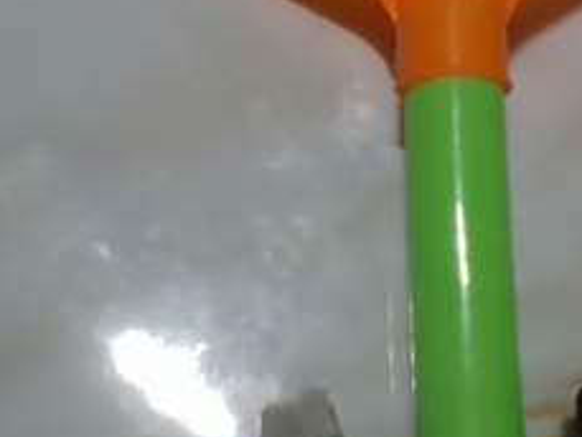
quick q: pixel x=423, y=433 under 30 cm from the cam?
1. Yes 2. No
1
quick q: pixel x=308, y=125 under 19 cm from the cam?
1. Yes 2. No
2
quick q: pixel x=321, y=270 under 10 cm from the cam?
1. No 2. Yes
1
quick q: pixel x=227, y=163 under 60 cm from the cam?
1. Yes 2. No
1
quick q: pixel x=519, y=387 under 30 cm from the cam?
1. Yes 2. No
1
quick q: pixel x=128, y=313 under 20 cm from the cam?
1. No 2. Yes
1
